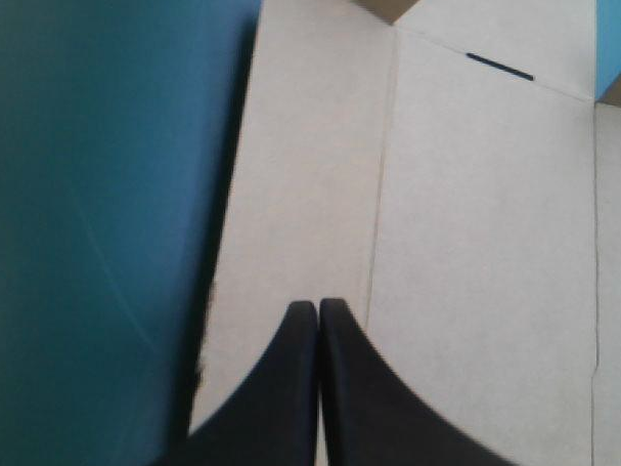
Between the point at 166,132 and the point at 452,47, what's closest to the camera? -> the point at 166,132
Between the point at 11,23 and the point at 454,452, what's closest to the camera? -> the point at 454,452
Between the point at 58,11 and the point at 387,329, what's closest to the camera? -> the point at 58,11
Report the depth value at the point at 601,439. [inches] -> 14 inches
